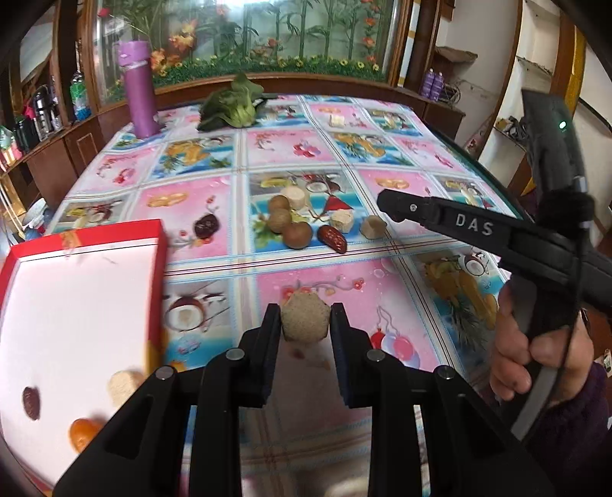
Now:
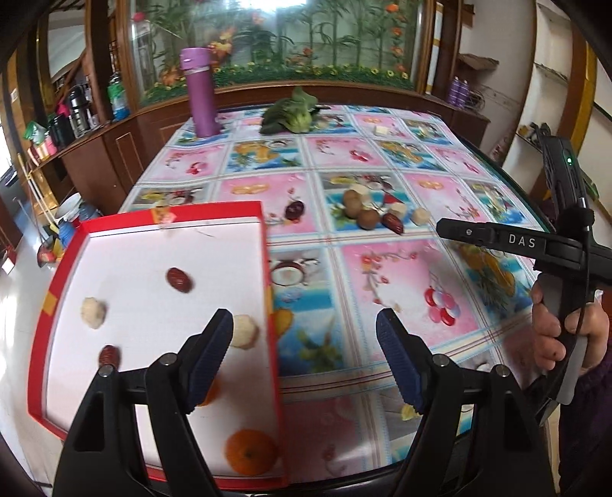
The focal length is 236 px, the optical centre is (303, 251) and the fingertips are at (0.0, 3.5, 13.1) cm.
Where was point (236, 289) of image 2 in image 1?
[126, 335]
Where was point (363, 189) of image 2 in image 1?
[299, 193]
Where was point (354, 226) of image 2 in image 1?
[279, 244]
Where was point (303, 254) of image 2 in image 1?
[208, 287]
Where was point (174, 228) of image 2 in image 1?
[83, 252]
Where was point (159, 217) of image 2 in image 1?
[65, 242]
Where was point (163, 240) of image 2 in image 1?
[71, 268]
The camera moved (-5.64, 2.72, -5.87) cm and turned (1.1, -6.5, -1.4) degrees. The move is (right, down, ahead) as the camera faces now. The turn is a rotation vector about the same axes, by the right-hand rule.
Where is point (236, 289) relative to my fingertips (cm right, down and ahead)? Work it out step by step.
Match in image 1: (126, 335)
Lens distortion: too large to triangulate
Estimated depth ~ 20.4 cm
Right of the camera ~ -6.0 cm
Down from the camera ~ 3.4 cm
Offset = (right, down, depth) - fingertips = (-6.0, 3.4, 20.4) - (0.0, 3.5, 13.1) = (-6.0, -0.1, 7.3) cm
Would the fingertips close on that exact spot? no
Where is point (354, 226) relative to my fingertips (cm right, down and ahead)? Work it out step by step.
Match in image 1: (279, 244)
Lens distortion: small
With the camera's turn undone = (279, 244) rotated by (-1.1, 6.5, 1.4) degrees = (306, 248)
Parallax in x = 306 - 354 = -48 px
Pixels from centre = 306 - 303 = 3 px
Depth = (focal length * move right - pixels from centre * move ahead) / parallax = (236 * (-5.64) - 3 * (-5.87)) / (-48) = (-1331.04 - (-17.61)) / (-48) = -1313.43 / (-48) = 27.4 cm
Right of the camera = (x - centre x) * depth / focal length = (354 - 303) * 27.4 / 236 = 5.9 cm
Down from the camera = (y - centre y) * depth / focal length = (226 - 251) * 27.4 / 236 = -2.9 cm
Offset = (right, down, depth) - fingertips = (5.9, -2.9, 27.4) - (0.0, 3.5, 13.1) = (5.9, -6.4, 14.3) cm
Would the fingertips close on that exact spot? no
